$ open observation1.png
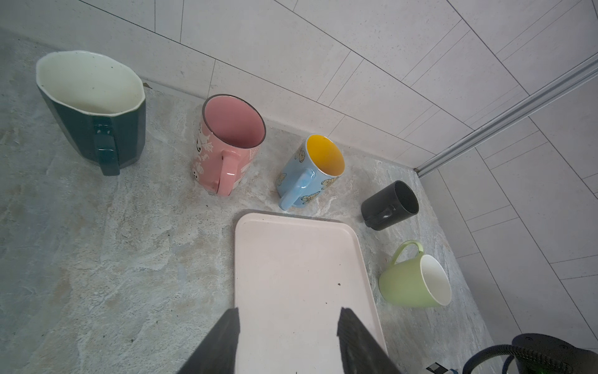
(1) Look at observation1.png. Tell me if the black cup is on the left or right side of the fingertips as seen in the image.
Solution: right
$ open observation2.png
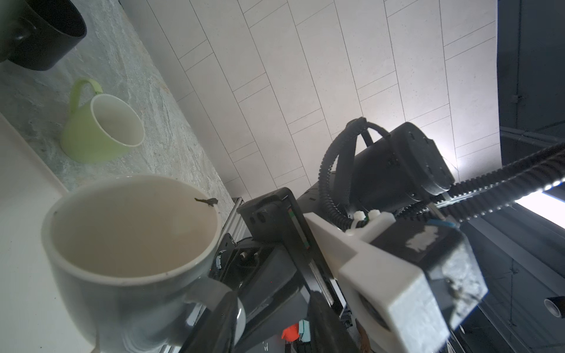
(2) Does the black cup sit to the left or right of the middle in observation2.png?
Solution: left
